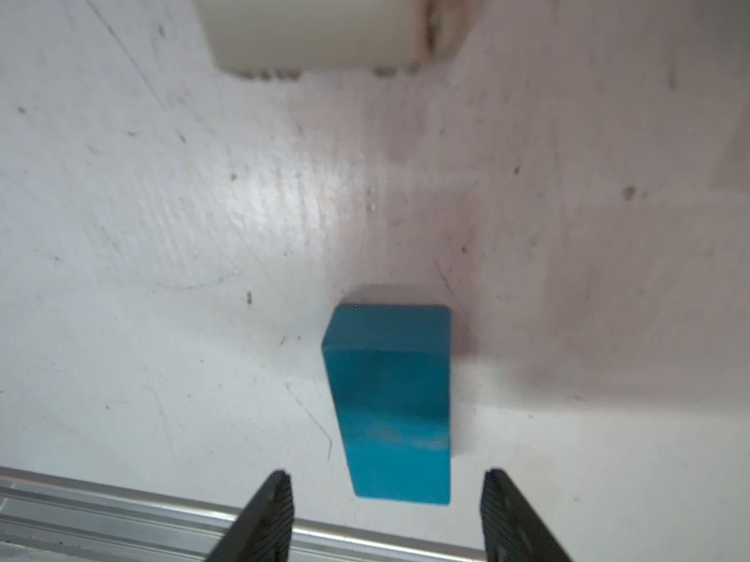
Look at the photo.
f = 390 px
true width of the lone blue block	29mm.
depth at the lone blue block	94mm.
